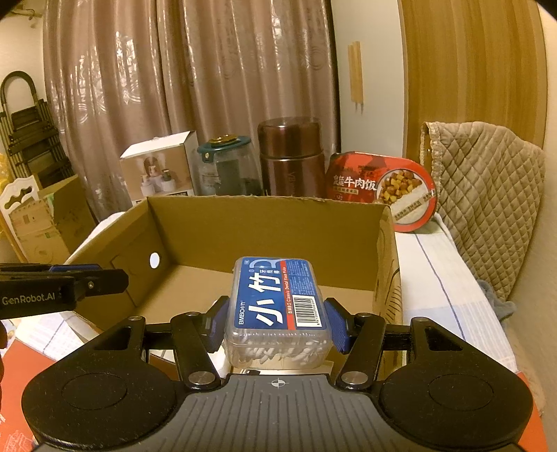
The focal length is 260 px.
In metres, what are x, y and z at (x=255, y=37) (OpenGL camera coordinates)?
(-0.108, 1.013, -1.006)

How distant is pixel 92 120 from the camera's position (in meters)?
1.215

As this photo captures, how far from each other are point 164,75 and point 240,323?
1400mm

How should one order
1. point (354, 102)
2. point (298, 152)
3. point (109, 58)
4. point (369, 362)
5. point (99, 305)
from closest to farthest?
1. point (369, 362)
2. point (99, 305)
3. point (298, 152)
4. point (354, 102)
5. point (109, 58)

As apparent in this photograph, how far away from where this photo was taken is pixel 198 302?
0.349m

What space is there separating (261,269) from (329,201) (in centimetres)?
15.6

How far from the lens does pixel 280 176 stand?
435 mm

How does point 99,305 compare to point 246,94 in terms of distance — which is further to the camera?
point 246,94

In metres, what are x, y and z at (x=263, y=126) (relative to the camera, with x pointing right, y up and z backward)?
(-0.022, 0.189, -0.406)

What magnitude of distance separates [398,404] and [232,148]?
1.450ft

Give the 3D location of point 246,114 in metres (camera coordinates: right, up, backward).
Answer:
(-0.157, 0.644, -1.224)

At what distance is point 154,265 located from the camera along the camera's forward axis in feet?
1.265

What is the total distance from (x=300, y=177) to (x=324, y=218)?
16.0 cm

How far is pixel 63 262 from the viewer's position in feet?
2.939

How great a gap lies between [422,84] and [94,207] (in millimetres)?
1985

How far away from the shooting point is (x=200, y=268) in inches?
16.02

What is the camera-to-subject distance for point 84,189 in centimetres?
146.7

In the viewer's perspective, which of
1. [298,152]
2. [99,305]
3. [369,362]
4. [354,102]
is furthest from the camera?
[354,102]

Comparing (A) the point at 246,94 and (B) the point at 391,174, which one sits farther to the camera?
(A) the point at 246,94

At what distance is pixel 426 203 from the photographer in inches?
15.43

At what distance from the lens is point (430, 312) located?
288 millimetres

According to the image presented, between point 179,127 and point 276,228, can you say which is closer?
point 276,228

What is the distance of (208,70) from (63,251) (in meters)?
1.130
